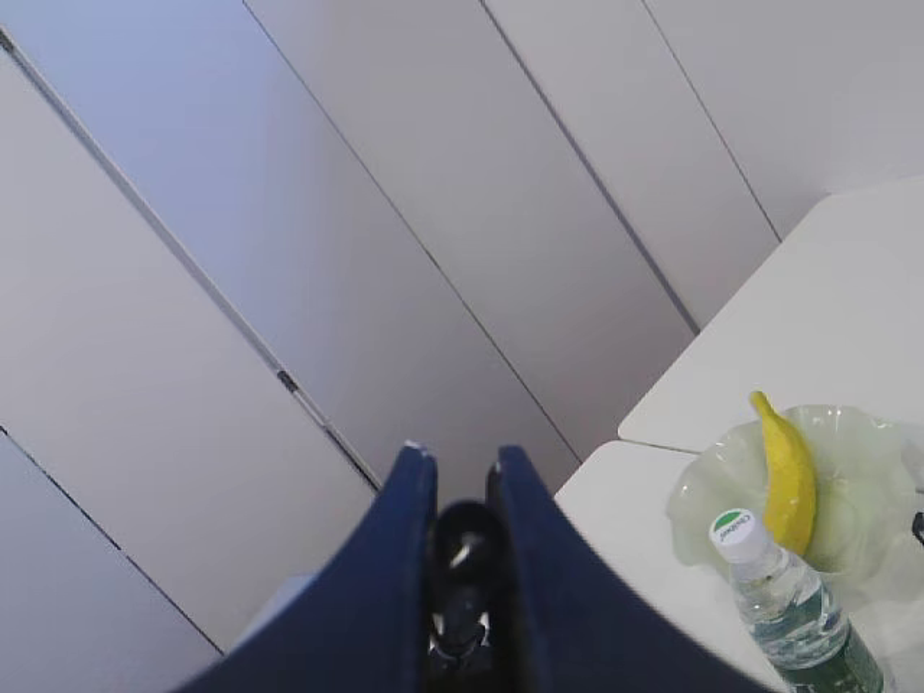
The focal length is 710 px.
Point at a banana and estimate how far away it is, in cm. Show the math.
Location: (787, 471)
Edge pixels: (769, 473), (815, 468)
Span in the image = sqrt((815 - 769)^2 + (473 - 468)^2) = 46 px
Actual span ≈ 4.2 cm
Depth = focal length * actual span / span in the image = 710 * 4.2 / 46 = 64.8 cm
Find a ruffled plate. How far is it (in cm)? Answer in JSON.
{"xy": [866, 478], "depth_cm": 64.6}
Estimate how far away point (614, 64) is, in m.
1.382
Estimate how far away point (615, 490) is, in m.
0.870
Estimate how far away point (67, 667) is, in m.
1.215
